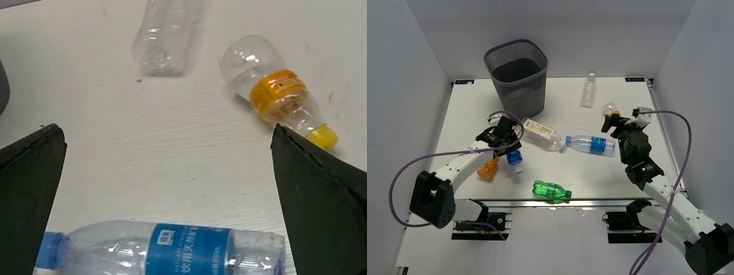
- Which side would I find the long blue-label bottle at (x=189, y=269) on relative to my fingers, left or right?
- Confirmed: right.
